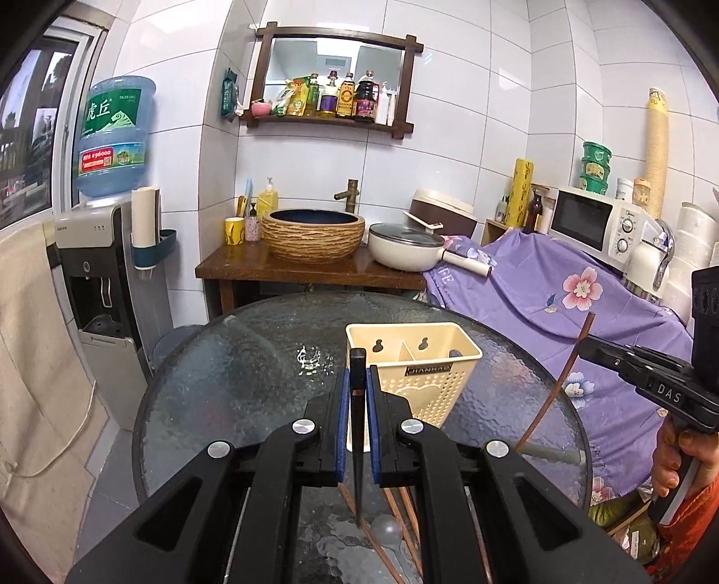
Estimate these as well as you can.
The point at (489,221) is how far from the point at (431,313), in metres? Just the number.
0.914
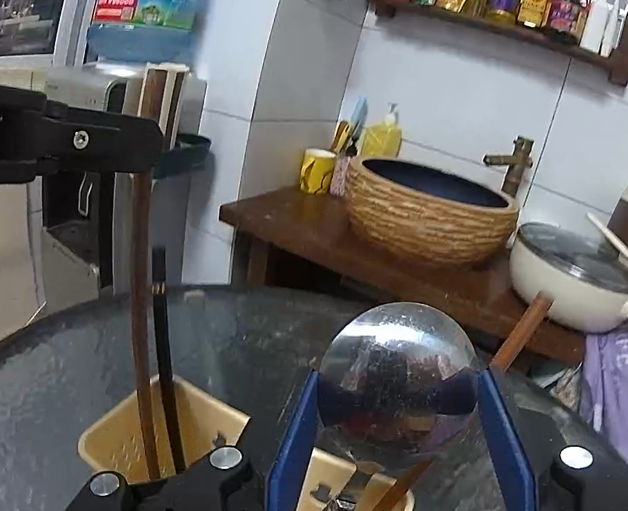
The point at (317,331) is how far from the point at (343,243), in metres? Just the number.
0.323
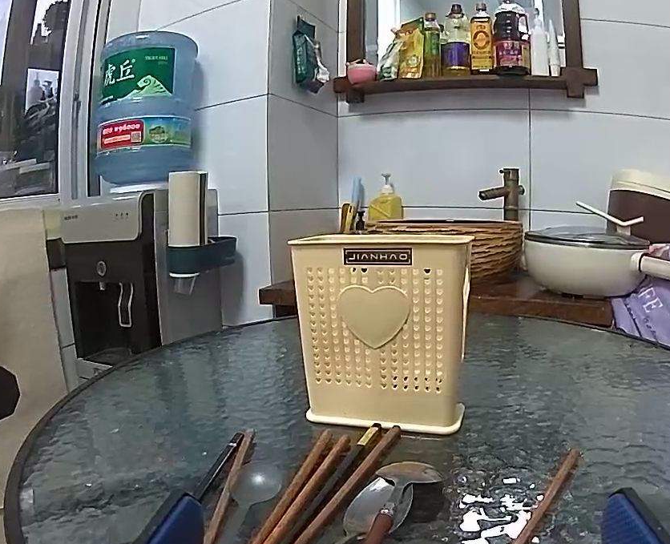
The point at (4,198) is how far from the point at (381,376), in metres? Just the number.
1.176
